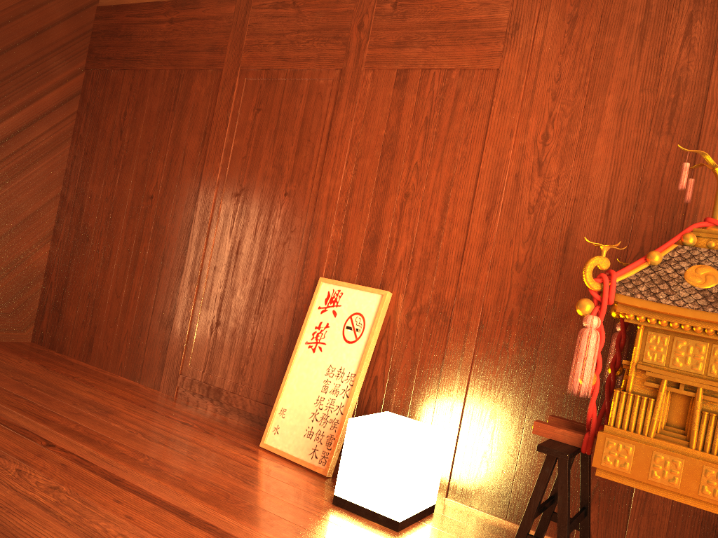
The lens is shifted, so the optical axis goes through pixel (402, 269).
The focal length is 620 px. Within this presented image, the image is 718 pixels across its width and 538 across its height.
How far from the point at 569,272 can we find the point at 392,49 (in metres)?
1.33

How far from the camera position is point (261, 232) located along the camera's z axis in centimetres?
314

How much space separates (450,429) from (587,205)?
1.04 m

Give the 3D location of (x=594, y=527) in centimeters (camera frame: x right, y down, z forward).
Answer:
(69, 93, 222)

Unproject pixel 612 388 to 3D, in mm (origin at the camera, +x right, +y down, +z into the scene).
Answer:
(702, 399, 2071)

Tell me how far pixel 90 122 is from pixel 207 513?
2.93 m

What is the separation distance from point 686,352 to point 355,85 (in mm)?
1920

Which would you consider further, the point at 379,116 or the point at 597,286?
the point at 379,116

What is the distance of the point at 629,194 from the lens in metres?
2.29

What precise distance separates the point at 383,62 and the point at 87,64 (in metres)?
2.27

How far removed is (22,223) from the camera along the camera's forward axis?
3823 millimetres

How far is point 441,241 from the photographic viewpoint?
8.66 feet

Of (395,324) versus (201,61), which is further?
(201,61)

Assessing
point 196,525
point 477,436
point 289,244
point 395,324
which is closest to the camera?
point 196,525

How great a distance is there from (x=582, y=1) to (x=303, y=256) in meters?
1.64

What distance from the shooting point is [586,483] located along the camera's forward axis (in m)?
2.08

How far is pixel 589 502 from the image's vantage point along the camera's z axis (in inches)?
81.8

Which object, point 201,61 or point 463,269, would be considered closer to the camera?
point 463,269

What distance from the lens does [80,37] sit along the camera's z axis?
13.0 ft

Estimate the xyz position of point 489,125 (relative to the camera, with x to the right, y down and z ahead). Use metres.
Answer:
(0.36, -0.60, 2.58)

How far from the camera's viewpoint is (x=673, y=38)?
227 centimetres

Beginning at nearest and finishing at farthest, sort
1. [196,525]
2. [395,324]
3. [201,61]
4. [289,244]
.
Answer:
[196,525] < [395,324] < [289,244] < [201,61]

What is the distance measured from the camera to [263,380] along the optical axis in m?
3.04
